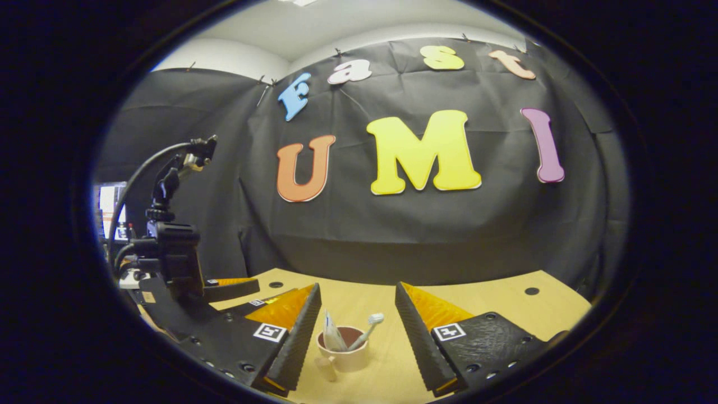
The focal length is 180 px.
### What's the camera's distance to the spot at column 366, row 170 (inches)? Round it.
It's about 23 inches away.

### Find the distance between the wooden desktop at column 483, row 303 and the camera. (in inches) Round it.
Roughly 13 inches.

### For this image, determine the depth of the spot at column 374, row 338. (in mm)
That's 285 millimetres.

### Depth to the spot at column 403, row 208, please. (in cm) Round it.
Around 53 centimetres.

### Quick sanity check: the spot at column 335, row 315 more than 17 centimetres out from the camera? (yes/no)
Yes.

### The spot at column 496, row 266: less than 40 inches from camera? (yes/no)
Yes.

